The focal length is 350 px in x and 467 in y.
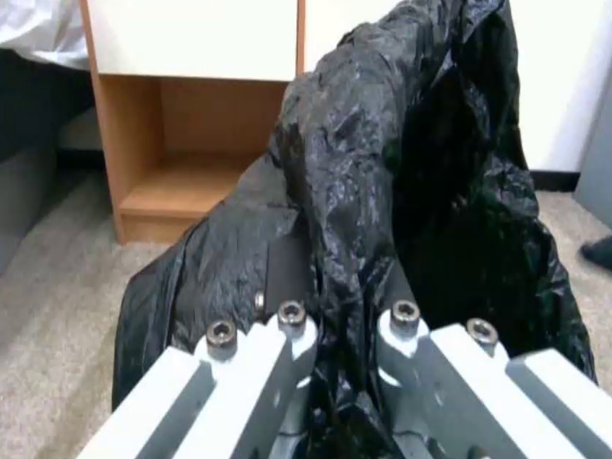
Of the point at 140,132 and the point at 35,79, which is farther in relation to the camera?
the point at 140,132

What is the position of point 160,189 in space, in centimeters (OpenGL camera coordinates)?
(-33.4, 6.8, -79.0)

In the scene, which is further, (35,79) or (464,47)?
(35,79)

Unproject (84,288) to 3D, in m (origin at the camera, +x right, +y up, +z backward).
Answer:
(-0.409, -0.082, -0.628)

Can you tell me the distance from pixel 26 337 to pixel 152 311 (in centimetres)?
55.4

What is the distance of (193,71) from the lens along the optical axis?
2.056 ft

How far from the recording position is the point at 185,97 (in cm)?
93.5

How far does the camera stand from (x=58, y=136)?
97.3cm

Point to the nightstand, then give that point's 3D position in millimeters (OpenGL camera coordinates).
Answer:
[193, 103], at (-307, 257, -942)

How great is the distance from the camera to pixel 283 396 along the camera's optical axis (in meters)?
0.087

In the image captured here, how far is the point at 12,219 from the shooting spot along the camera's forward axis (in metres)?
0.681

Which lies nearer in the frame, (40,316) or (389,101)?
(389,101)

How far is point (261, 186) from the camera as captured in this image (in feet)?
0.505

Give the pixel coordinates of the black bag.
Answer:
[394, 161]

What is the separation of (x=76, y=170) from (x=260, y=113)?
0.555 m

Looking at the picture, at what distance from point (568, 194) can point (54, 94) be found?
1337 millimetres

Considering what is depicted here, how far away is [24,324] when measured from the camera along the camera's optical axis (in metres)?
0.552

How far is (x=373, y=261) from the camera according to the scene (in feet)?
0.355
